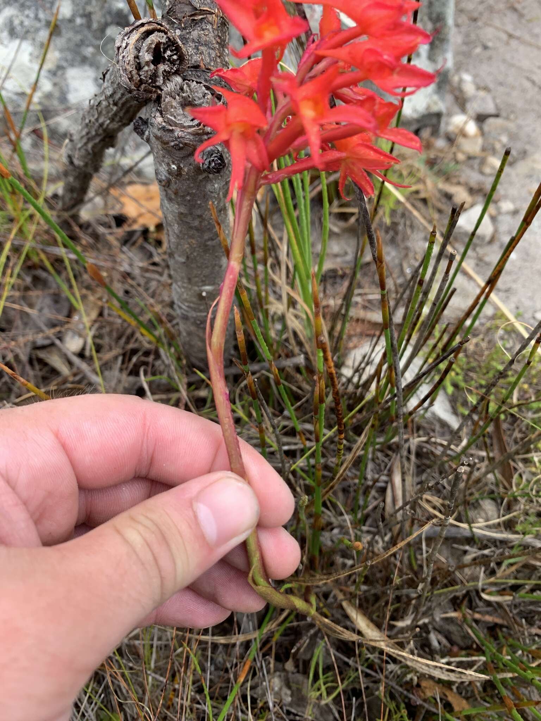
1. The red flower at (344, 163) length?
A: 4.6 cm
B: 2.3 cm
A
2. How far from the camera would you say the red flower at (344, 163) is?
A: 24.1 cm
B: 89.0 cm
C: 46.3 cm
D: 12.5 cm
A
